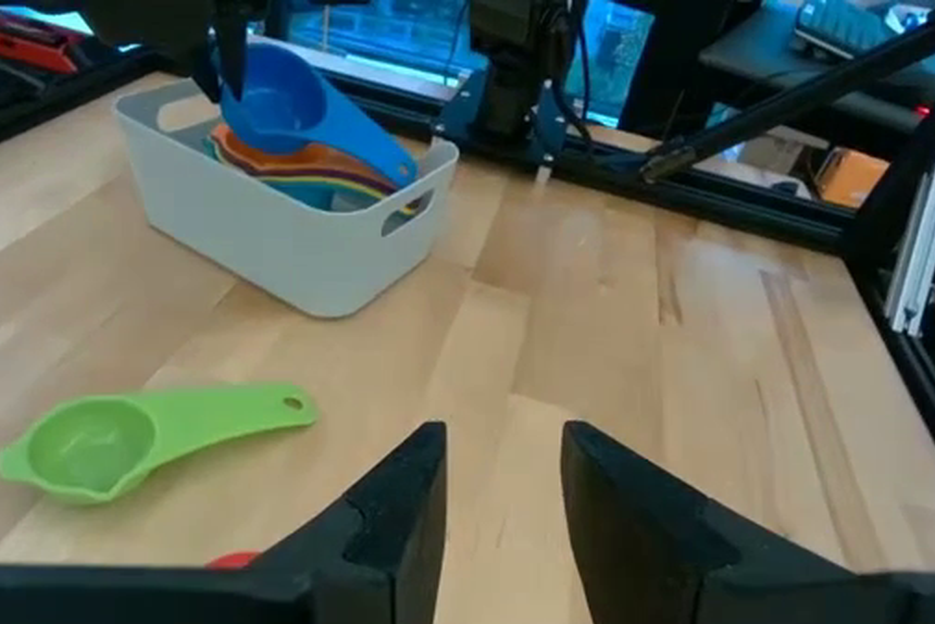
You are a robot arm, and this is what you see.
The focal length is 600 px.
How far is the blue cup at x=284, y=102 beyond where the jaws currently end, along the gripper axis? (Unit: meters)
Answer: 0.317
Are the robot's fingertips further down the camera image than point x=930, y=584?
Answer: no
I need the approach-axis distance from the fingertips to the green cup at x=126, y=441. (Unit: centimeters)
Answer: 14.5
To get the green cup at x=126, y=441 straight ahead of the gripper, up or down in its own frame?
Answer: down
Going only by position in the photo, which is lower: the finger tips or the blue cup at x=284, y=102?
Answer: the finger tips
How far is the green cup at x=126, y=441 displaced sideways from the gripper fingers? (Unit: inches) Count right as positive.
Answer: -6.2
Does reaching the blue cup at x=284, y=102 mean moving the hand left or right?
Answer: left
